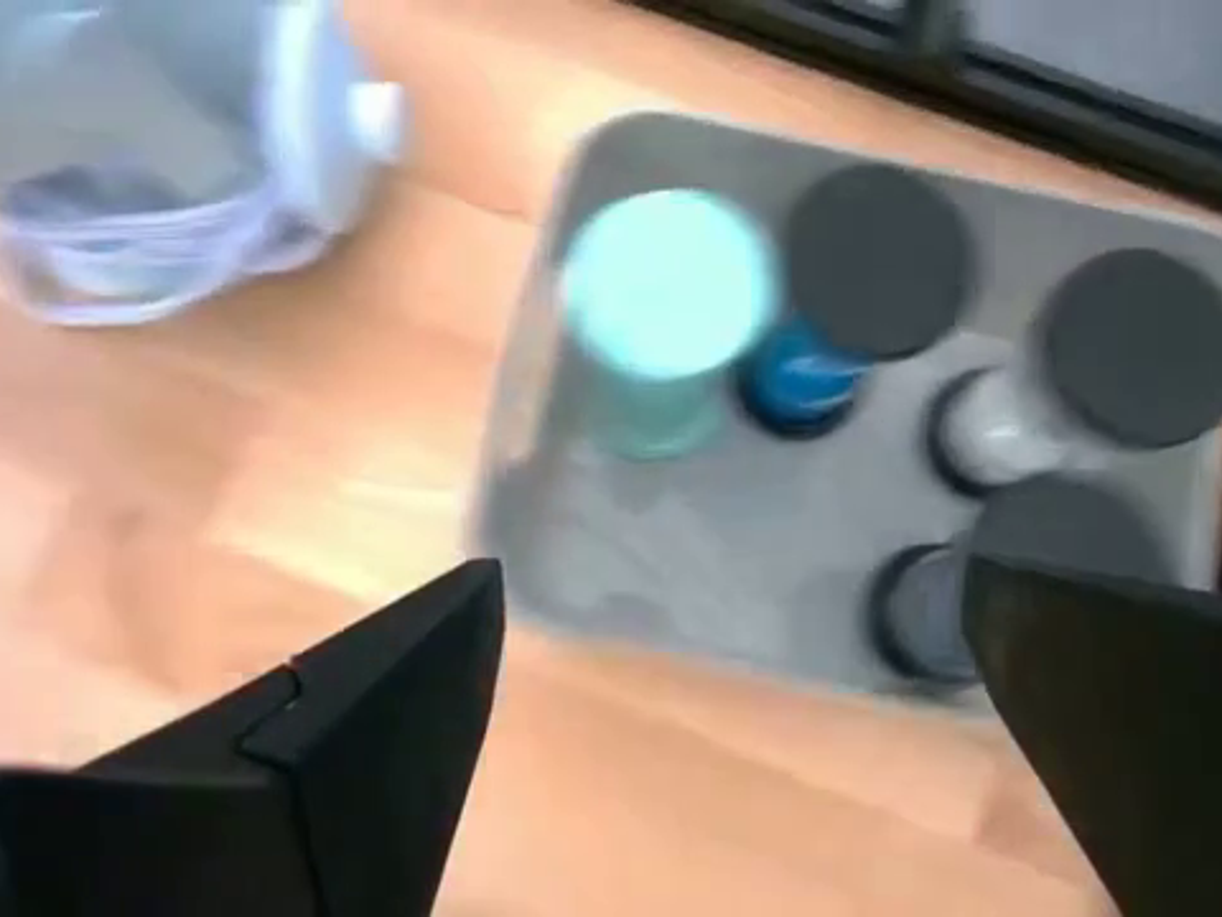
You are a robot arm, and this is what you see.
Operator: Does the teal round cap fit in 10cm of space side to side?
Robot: yes
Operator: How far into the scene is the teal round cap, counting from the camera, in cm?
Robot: 18.2cm, roughly.
